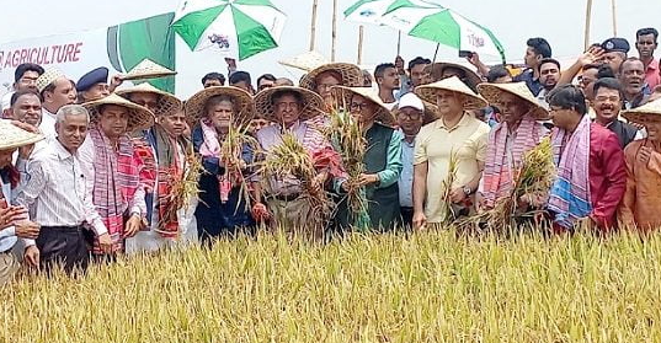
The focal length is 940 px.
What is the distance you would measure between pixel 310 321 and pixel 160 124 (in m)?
2.18

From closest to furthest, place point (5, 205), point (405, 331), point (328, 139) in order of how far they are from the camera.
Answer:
1. point (405, 331)
2. point (5, 205)
3. point (328, 139)

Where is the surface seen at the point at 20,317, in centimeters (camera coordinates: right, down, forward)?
(-132, 62, 401)

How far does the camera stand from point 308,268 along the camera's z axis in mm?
4509

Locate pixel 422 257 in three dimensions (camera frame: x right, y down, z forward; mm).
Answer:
(458, 427, 4703)

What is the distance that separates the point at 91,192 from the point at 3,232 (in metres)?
0.60

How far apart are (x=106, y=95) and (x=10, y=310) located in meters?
1.69

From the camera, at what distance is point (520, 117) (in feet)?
16.6

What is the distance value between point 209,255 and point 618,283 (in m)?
2.13

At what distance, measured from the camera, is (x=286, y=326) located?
11.7ft

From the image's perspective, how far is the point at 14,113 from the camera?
17.2ft

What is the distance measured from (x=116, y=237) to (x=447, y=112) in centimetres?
193

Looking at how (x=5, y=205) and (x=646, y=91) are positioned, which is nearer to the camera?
(x=5, y=205)

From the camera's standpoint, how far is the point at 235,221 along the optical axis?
5.53m

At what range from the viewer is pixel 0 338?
3.72m

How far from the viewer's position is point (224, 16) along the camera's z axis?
7683 millimetres

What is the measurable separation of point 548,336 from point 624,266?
3.94 ft

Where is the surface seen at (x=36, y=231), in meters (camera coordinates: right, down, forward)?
(-1.43, 0.29, 4.56)

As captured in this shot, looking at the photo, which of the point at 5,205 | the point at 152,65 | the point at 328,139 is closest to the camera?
the point at 5,205

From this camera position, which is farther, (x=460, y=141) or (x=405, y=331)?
(x=460, y=141)

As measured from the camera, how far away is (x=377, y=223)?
5.40m

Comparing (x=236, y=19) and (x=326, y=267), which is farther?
(x=236, y=19)

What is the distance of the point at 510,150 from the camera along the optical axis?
16.2ft
